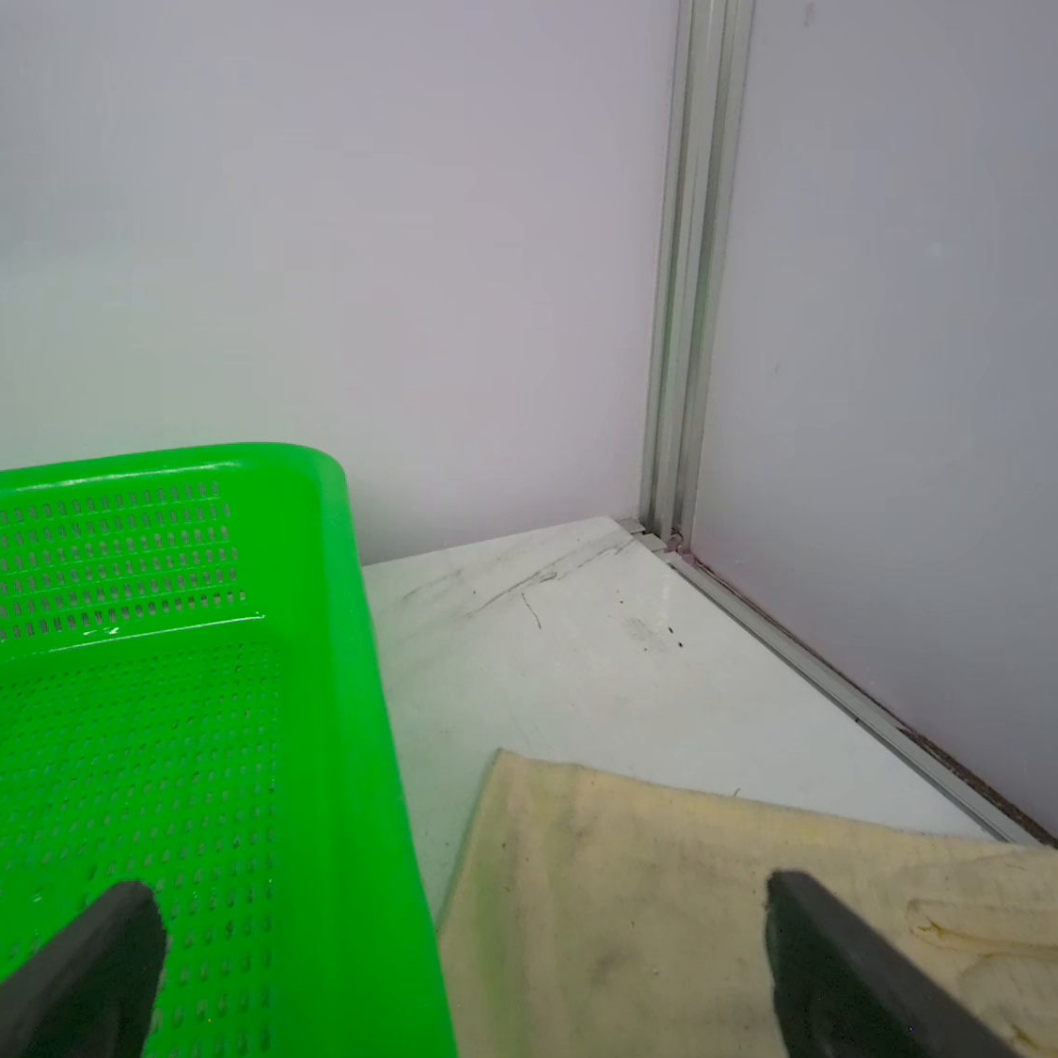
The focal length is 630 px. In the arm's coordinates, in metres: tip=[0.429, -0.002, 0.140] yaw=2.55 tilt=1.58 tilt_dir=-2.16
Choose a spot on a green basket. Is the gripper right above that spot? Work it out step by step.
Green basket: pixel (27, 687)
Spot straight below the gripper: (458, 1027)
Gap right in the image: about -0.229 m
Gap up in the image: about 0.209 m
Image right, in the arm's axes = (cos(yaw), sin(yaw)) = (cos(2.55), sin(2.55)) = (-0.830, 0.558)
Image up, in the arm's axes = (-sin(yaw), cos(yaw)) = (-0.558, -0.830)
Move = gap right * image right + gap up * image up = -0.229 * (-0.830, 0.558) + 0.209 * (-0.558, -0.830) = (0.073, -0.301) m
Target = tip + move = (0.429, -0.002) + (0.073, -0.301) = (0.502, -0.303) m
Length of the move = sqrt(0.073^2 + (-0.301)^2) = 0.310 m
Lined up (within 0.02 m)? 0.310 >= 0.02, so no
